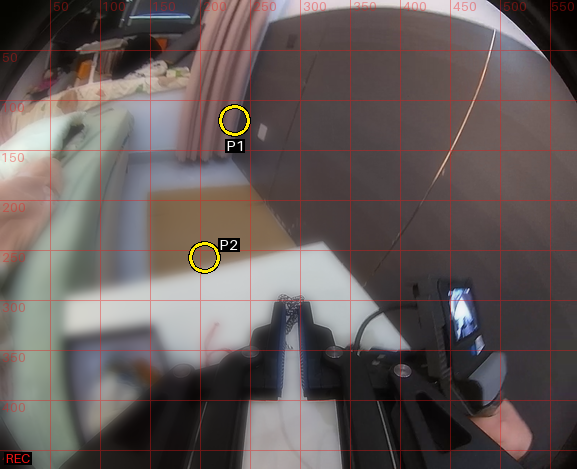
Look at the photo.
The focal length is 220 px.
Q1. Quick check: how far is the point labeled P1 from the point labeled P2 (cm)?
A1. about 107.3 cm

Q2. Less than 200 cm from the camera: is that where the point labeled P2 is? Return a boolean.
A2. true

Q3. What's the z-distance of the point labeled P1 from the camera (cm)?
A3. about 135.7 cm

